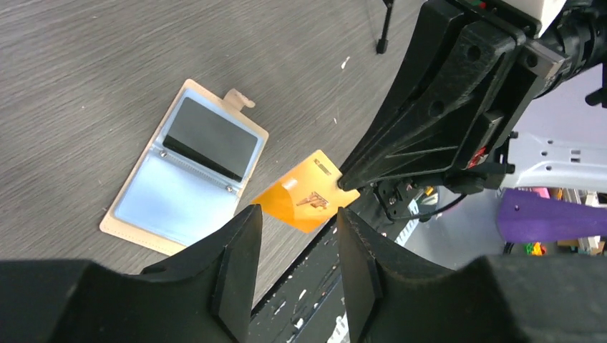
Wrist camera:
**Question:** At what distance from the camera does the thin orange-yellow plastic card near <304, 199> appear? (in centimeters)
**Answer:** 20.7 cm.

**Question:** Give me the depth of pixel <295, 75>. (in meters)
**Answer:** 0.384 m.

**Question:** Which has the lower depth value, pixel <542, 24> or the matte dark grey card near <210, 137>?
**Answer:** Pixel <542, 24>.

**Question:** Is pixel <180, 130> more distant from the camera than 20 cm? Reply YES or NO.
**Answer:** YES.

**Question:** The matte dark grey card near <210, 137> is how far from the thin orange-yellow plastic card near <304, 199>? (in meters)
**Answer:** 0.146 m.

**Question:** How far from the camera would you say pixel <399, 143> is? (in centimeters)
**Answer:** 18.9 cm.

